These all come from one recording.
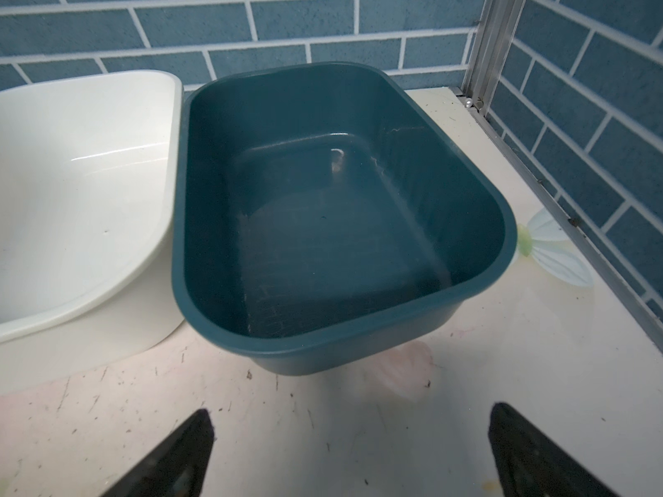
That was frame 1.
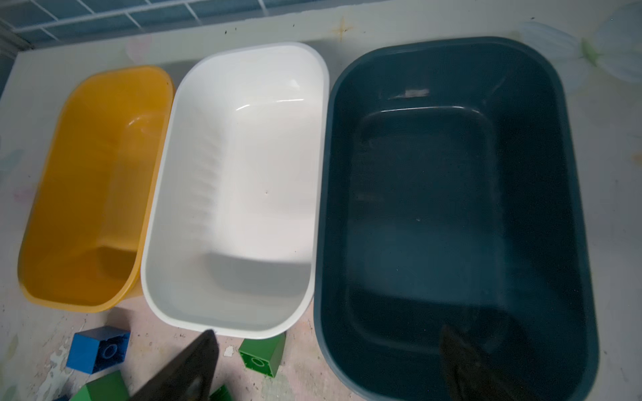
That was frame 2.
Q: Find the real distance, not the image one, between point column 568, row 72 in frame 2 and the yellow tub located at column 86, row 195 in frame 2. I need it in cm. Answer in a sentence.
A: The Euclidean distance from point column 568, row 72 in frame 2 to the yellow tub located at column 86, row 195 in frame 2 measures 54.9 cm.
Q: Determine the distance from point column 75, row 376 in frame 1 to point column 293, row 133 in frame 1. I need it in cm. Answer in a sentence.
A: The direct distance between point column 75, row 376 in frame 1 and point column 293, row 133 in frame 1 works out to 24.2 cm.
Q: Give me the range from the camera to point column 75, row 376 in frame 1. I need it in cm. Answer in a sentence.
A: From the lens, point column 75, row 376 in frame 1 is about 16.6 cm away.
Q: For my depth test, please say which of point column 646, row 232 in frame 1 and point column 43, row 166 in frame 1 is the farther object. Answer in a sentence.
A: For point column 646, row 232 in frame 1 versus point column 43, row 166 in frame 1, the deeper object is point column 43, row 166 in frame 1.
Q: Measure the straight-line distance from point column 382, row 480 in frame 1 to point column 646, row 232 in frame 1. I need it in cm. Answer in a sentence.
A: From point column 382, row 480 in frame 1 to point column 646, row 232 in frame 1 it is 28.6 cm.
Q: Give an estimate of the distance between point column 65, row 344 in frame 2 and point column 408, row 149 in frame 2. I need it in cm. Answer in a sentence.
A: Point column 65, row 344 in frame 2 and point column 408, row 149 in frame 2 sit about 47.6 cm from each other.
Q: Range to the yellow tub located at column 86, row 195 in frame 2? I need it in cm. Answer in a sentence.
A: The estimated depth of the yellow tub located at column 86, row 195 in frame 2 from the camera is 28.5 cm.
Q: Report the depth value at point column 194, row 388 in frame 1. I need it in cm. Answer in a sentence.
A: The camera's distance to point column 194, row 388 in frame 1 comes out to 15.8 cm.
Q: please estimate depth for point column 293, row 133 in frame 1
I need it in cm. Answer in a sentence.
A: Seen from the camera, point column 293, row 133 in frame 1 lies at a depth of 29.2 cm.
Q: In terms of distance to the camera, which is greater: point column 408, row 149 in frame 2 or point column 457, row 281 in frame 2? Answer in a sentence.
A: Of point column 408, row 149 in frame 2 and point column 457, row 281 in frame 2, the more remote from the camera is point column 408, row 149 in frame 2.
